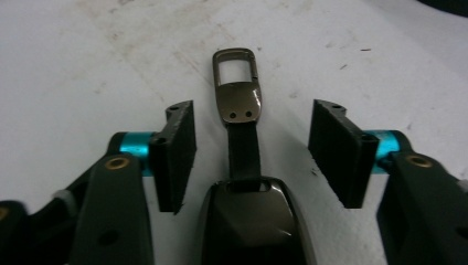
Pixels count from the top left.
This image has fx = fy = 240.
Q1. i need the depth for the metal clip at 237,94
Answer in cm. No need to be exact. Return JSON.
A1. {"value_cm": 11}

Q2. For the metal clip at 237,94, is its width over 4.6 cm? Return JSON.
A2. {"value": false}

